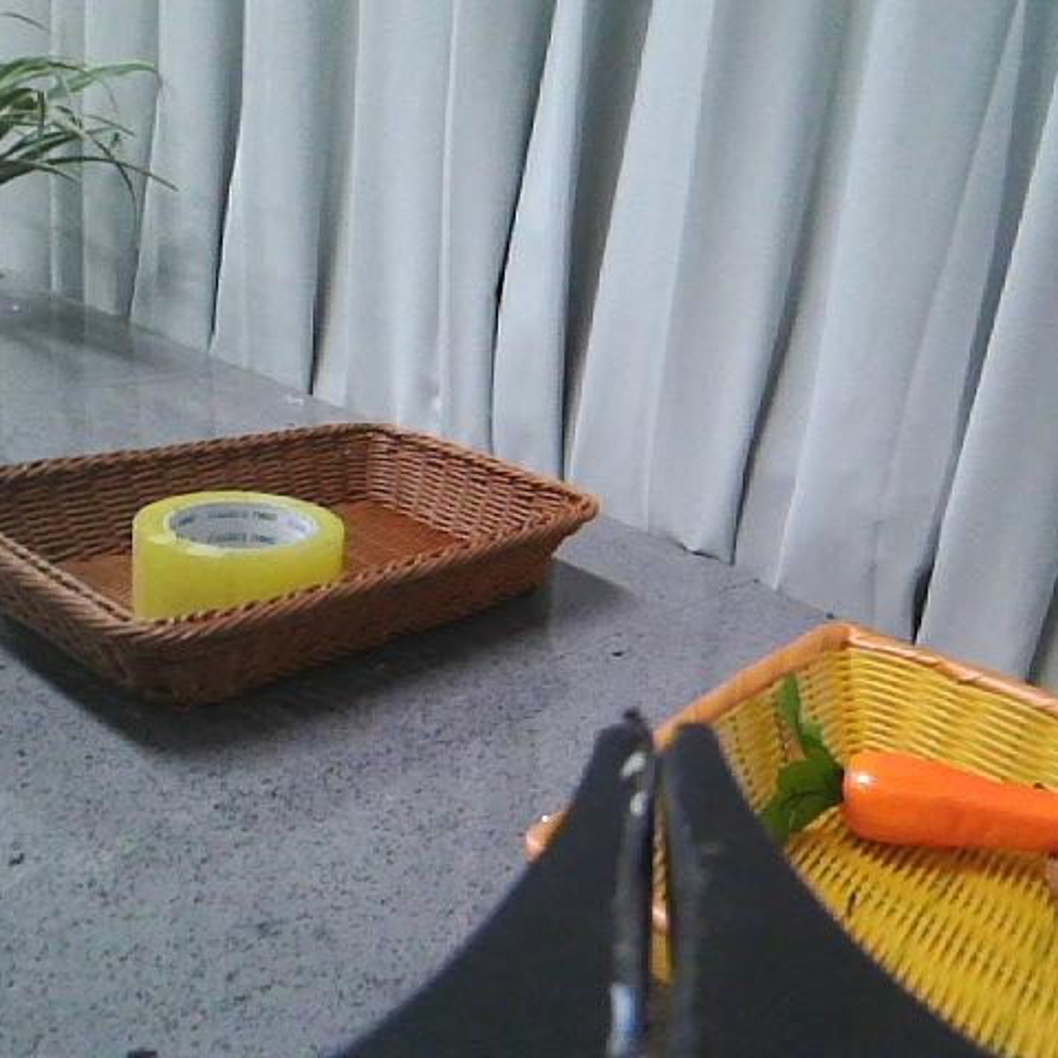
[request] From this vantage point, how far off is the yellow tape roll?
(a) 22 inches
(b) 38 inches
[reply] a
